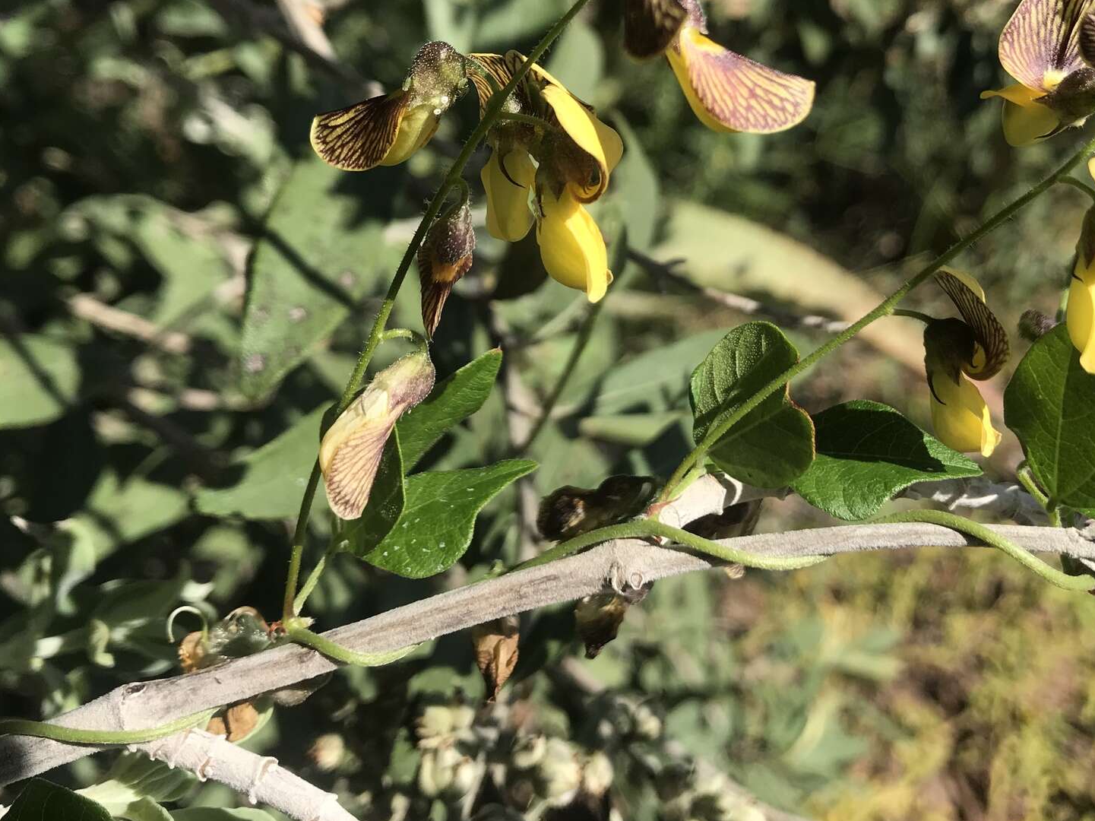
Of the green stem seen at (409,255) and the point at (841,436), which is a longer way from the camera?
Looks like the point at (841,436).
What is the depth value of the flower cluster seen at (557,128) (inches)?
Looks like 5.9 inches.
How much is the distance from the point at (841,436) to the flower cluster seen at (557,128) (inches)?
2.1 inches or so.
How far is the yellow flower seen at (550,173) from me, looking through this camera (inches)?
The depth is 6.0 inches.
